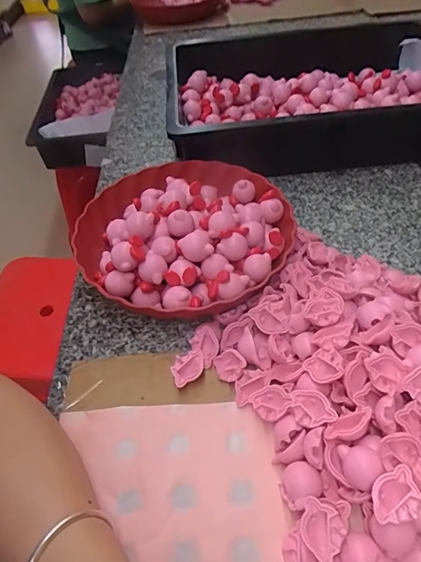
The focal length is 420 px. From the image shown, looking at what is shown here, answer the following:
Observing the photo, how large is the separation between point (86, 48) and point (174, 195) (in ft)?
3.507

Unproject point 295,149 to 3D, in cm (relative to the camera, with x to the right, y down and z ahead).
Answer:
(11.1, -17.1, 54.1)

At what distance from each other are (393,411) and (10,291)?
0.717 meters

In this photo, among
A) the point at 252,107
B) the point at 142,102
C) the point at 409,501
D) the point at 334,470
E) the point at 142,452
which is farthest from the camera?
the point at 142,102

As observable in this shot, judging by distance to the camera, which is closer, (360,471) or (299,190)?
(360,471)

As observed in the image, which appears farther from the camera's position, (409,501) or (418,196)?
(418,196)

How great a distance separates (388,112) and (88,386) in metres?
0.483

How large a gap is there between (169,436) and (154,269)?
6.06 inches

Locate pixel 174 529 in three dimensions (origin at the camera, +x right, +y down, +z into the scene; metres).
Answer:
(-0.026, 0.180, 0.301)

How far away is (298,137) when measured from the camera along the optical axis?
0.522 meters

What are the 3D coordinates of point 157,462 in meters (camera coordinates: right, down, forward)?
(-0.043, 0.146, 0.333)

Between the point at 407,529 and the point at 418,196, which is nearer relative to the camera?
the point at 407,529

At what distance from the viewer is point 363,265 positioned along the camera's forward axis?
436mm

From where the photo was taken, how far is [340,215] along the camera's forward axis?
52.7 cm

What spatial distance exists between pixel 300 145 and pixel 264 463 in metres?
0.387

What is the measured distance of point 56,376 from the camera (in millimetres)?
399

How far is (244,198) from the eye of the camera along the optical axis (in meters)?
0.507

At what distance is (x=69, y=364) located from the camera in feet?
1.328

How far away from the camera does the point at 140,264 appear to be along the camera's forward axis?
0.400 metres

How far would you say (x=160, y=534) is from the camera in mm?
300

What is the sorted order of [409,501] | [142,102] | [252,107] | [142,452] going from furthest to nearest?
[142,102] → [252,107] → [142,452] → [409,501]

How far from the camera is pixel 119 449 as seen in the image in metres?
0.342

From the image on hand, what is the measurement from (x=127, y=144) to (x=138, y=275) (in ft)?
1.091
